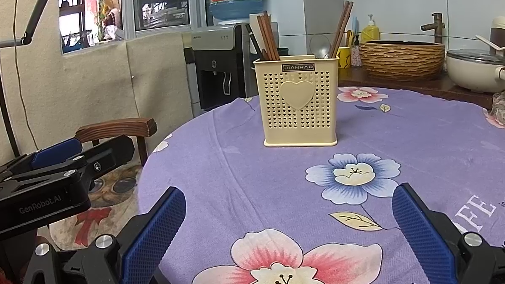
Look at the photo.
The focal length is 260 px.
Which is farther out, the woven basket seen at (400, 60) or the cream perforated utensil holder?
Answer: The more distant is the woven basket.
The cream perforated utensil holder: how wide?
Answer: 12.9 cm or so.
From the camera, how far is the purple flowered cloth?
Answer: About 22.1 cm from the camera.
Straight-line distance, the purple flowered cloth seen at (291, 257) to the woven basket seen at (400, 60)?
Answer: The distance is about 84.6 cm.
